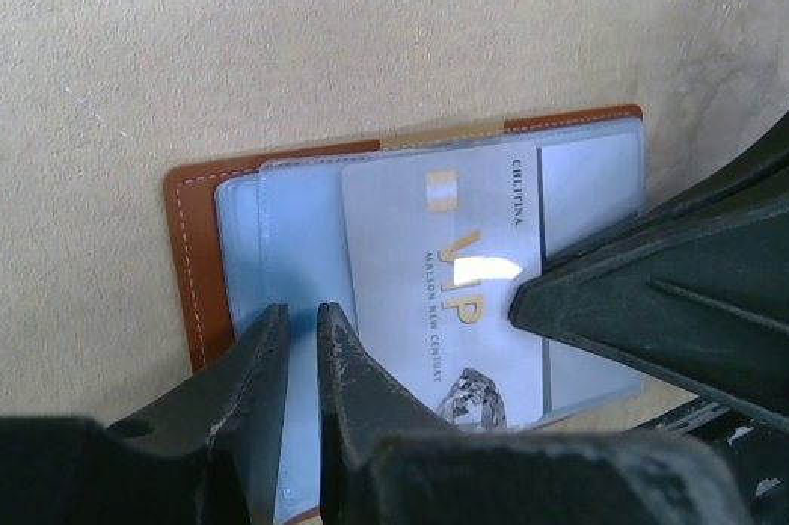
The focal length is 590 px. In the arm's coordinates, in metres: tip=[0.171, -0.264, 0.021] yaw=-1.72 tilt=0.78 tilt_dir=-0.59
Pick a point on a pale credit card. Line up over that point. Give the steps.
Pale credit card: at (441, 224)
Going straight down, the gripper lands at: (295, 312)
Offset right in the picture: about 0.040 m
Offset up in the picture: about 0.021 m
Picture right, in the arm's axes = (cos(yaw), sin(yaw)) = (cos(-1.72), sin(-1.72)) = (-0.149, -0.989)
Picture up, in the arm's axes = (-sin(yaw), cos(yaw)) = (0.989, -0.149)
Move = offset right * picture right + offset up * picture up = 0.040 * (-0.149, -0.989) + 0.021 * (0.989, -0.149) = (0.015, -0.043) m
New position = tip + move = (0.171, -0.264) + (0.015, -0.043) = (0.186, -0.307) m
Length of the move = sqrt(0.015^2 + (-0.043)^2) = 0.046 m
Lined up already (within 0.02 m)? 0.046 >= 0.02, so no
